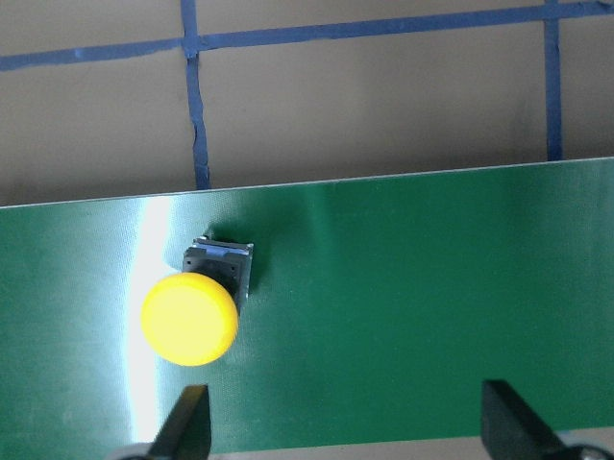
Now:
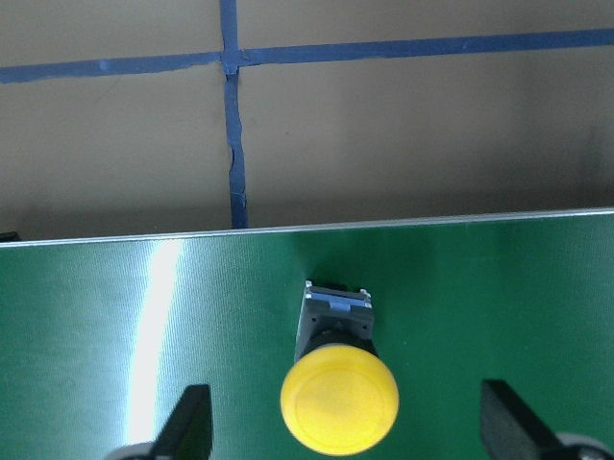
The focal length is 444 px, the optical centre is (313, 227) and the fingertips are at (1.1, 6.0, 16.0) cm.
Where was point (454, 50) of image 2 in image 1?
[392, 30]
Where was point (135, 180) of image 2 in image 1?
[108, 155]
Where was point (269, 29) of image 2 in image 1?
[224, 16]
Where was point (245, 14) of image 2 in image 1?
[202, 3]
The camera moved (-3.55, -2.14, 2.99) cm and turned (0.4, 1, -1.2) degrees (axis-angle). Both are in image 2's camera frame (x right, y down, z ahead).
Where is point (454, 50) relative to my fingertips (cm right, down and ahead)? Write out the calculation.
Same point in image 1: (392, 30)
Lens distortion: small
Without the rotation = (392, 30) rotated by (-0.4, -1, 1.2) degrees = (388, 36)
Shift in x = 388 - 454 = -66 px
Pixels from centre = 388 - 313 = 75 px
Depth = (focal length · move right - pixels from centre · move ahead) / shift = (444 · (-3.55) - 75 · 2.99) / (-66) = (-1576.2 - 224.25) / (-66) = -1800.45 / (-66) = 27.3 cm
Right of the camera = (x - centre x) · depth / focal length = (454 - 313) · 27.3 / 444 = 8.7 cm
Down from the camera = (y - centre y) · depth / focal length = (50 - 227) · 27.3 / 444 = -10.9 cm
From the fingertips = (right, down, depth) - fingertips = (8.7, -10.9, 27.3) - (1.1, 6.0, 16.0) = (7.6, -16.9, 11.3) cm
Between the fingers? no
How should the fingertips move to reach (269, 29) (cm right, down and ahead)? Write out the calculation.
Same point in image 1: (224, 16)
Lens distortion: small
Without the rotation = (224, 16) rotated by (-0.4, -1, 1.2) degrees = (221, 17)
Shift in x = 221 - 269 = -48 px
Pixels from centre = 221 - 313 = -92 px
Depth = (focal length · move right - pixels from centre · move ahead) / shift = (444 · (-3.55) - (-92) · 2.99) / (-48) = (-1576.2 - (-275.08)) / (-48) = -1301.12 / (-48) = 27.1 cm
Right of the camera = (x - centre x) · depth / focal length = (269 - 313) · 27.1 / 444 = -2.7 cm
Down from the camera = (y - centre y) · depth / focal length = (29 - 227) · 27.1 / 444 = -12.1 cm
From the fingertips = (right, down, depth) - fingertips = (-2.7, -12.1, 27.1) - (1.1, 6.0, 16.0) = (-3.8, -18.1, 11.1) cm
Between the fingers? no
